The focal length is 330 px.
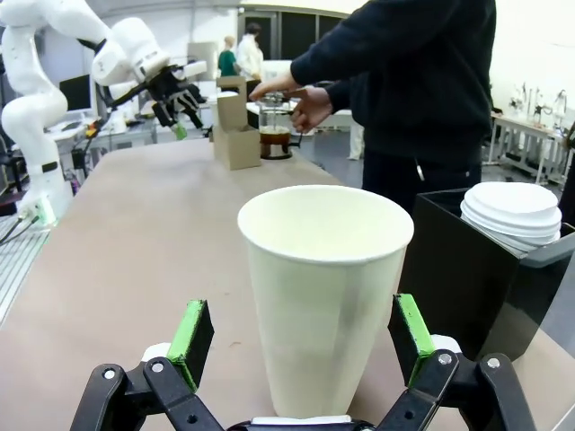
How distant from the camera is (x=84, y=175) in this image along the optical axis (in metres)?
2.120

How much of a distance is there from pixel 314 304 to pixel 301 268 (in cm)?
2.0

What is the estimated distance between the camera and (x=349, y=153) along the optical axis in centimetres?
435.8

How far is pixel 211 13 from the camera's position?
17.426 feet

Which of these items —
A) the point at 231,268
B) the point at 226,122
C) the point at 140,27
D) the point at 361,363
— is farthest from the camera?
the point at 226,122

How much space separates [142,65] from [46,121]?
39.5 centimetres

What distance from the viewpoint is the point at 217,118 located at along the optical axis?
800 millimetres

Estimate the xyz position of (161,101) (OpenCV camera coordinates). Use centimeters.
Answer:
(-28.7, -27.9, 67.5)

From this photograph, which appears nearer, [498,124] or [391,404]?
[391,404]

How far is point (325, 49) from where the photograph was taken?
20.95 inches

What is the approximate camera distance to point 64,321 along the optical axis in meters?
0.298

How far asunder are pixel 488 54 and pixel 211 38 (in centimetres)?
627.0

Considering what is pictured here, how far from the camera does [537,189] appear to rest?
220 mm

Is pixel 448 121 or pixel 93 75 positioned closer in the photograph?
pixel 448 121

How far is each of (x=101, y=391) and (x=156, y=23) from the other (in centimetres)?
664.6

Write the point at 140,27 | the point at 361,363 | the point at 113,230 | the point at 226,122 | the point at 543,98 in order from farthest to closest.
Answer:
the point at 543,98 → the point at 226,122 → the point at 140,27 → the point at 113,230 → the point at 361,363

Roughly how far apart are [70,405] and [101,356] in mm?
65

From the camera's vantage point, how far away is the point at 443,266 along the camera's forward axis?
23.0 cm

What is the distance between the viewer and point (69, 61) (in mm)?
4527

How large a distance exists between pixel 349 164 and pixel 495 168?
2.353 meters

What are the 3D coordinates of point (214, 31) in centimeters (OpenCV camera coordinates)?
(-141.7, -373.2, 549.7)

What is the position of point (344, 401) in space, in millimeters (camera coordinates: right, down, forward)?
(38, 118, 193)

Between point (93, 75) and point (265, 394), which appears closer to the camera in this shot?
point (265, 394)
